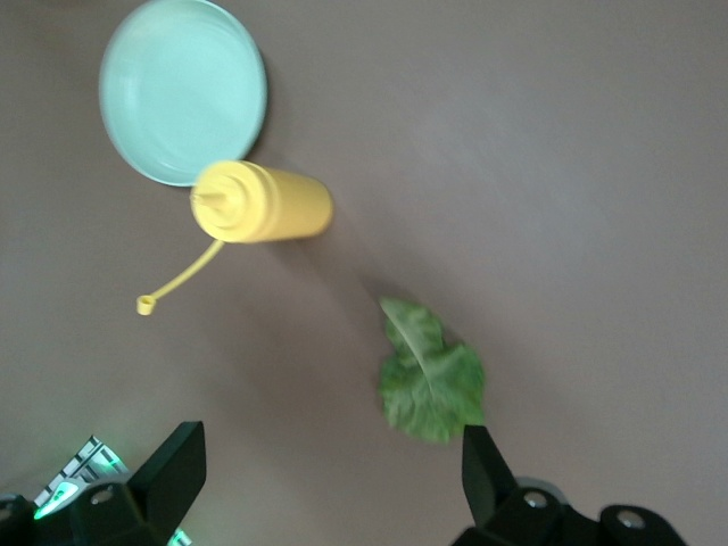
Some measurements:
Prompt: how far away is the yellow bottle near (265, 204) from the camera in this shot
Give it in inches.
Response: approximately 12.7in

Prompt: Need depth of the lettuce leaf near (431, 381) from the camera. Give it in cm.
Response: approximately 46.0cm

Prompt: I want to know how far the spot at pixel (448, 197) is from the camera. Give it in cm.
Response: approximately 45.2cm

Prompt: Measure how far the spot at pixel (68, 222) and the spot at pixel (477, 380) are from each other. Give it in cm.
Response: approximately 53.7cm

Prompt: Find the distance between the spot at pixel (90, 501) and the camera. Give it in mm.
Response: approximately 103mm

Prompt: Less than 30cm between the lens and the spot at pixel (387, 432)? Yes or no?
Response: no

